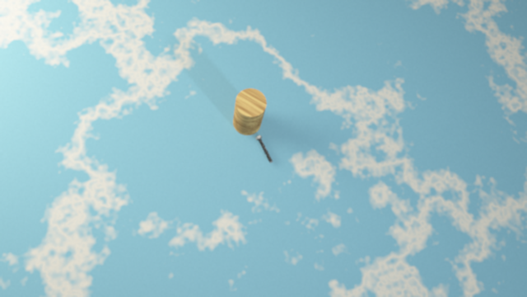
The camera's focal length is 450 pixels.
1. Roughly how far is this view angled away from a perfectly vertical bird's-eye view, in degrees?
21
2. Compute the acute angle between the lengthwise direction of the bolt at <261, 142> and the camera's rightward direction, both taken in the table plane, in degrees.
63
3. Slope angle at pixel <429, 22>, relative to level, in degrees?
0
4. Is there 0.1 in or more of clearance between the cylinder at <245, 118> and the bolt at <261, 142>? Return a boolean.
true
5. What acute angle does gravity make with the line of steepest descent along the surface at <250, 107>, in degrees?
90
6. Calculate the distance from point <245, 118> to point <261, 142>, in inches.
1.8
